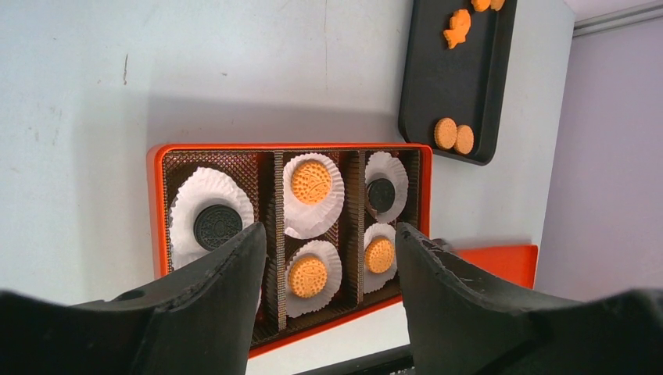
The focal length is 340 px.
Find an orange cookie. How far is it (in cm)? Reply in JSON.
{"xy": [307, 277], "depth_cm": 39.0}
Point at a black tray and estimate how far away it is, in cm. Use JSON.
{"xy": [454, 78], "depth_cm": 53.3}
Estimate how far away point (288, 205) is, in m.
0.374
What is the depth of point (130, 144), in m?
0.288
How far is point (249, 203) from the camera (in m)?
0.340
